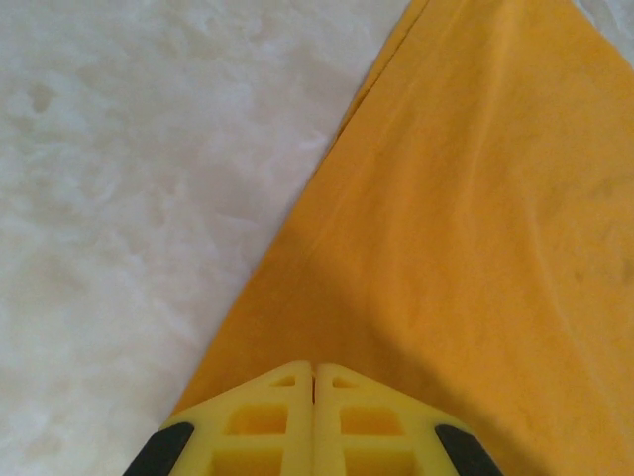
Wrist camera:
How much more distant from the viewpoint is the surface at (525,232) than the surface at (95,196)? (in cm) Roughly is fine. Approx. 7 centimetres
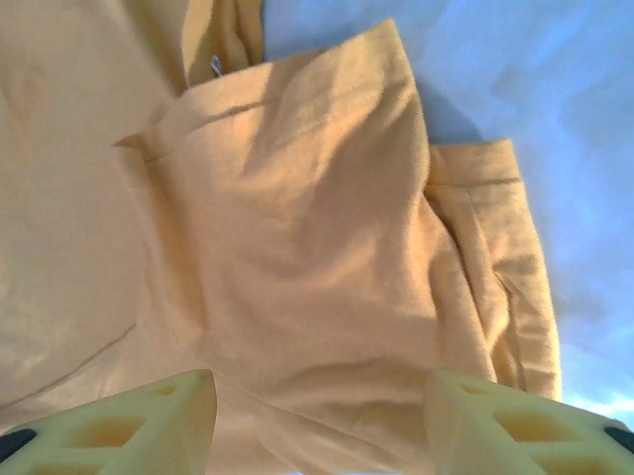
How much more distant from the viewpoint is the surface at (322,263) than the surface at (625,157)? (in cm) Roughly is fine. Approx. 5 centimetres
